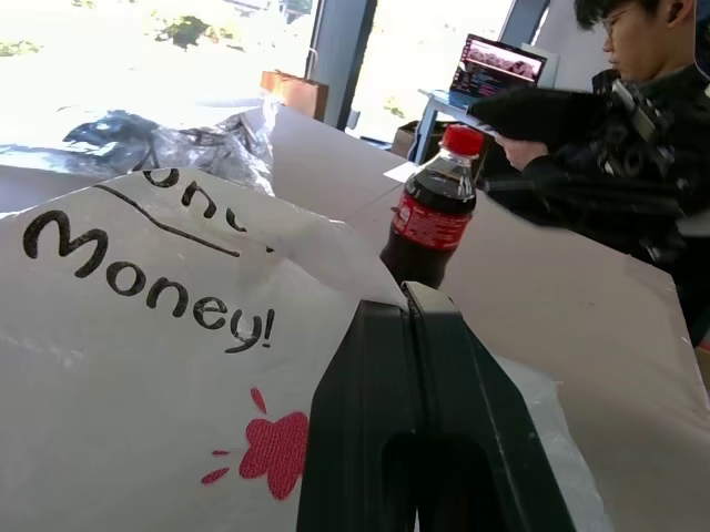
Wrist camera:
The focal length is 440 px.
depth check: the spot at (225, 210) beyond the red cap near (463, 141)? Return a boolean.
Answer: false
what depth is the spot at (240, 278) at
Report lengths in inches.
Answer: 4.4 inches
is the camera less than 33 inches away from the spot at (32, 193)
Return a boolean.
Answer: true
Depth estimate for the spot at (163, 222), please. Report lengths in inches.
Answer: 4.2 inches
Depth estimate for the spot at (89, 234), please. Report lengths in inches.
Answer: 4.0 inches
Estimate the true distance between the spot at (457, 394) and the spot at (553, 403). Report lengths in inches.
Answer: 11.4 inches
What is the depth value of the spot at (553, 403)? Report lengths in inches.
Answer: 12.2 inches
Could you tell me how far apart the spot at (89, 234) and the red cap near (463, 141) really are? Report lengths in inches.
Answer: 10.9 inches
